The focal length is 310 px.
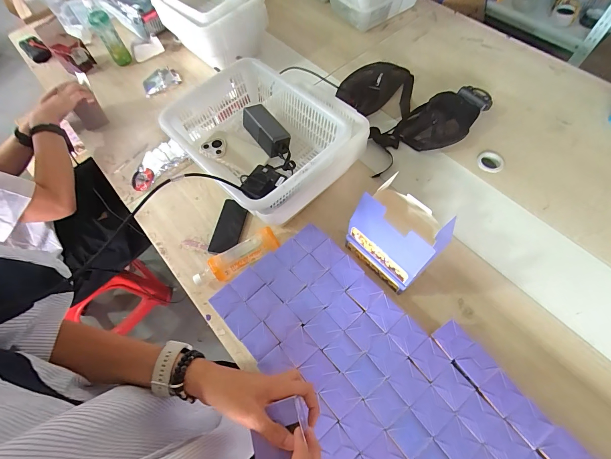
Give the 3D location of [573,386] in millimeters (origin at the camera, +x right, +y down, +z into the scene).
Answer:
(550, 322, 642)

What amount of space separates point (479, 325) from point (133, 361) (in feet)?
2.258

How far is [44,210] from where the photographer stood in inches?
31.94

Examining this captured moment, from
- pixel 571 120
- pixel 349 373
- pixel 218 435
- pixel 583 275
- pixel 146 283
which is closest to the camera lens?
pixel 218 435

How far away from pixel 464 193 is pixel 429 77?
1.588 ft

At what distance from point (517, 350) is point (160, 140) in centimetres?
111.8

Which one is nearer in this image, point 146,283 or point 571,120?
point 571,120

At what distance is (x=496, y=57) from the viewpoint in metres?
1.129

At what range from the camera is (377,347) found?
0.642 m

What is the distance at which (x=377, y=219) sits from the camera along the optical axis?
25.58 inches

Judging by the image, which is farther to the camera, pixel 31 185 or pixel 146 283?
pixel 146 283

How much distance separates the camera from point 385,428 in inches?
22.60

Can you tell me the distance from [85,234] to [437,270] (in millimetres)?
1123

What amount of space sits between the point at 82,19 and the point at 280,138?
1.315m

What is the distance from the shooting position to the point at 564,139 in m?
0.919

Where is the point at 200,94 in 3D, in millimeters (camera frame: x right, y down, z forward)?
(-244, -311, 723)

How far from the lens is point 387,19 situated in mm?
1256

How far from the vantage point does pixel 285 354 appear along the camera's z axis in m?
0.642

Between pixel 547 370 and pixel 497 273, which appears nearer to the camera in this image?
pixel 547 370

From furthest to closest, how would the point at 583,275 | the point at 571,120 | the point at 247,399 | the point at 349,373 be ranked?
the point at 571,120 → the point at 583,275 → the point at 349,373 → the point at 247,399

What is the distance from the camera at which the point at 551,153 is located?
0.899 metres

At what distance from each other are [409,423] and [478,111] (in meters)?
0.886

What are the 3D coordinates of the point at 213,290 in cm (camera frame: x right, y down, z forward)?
(-22.9, 15.1, 77.6)
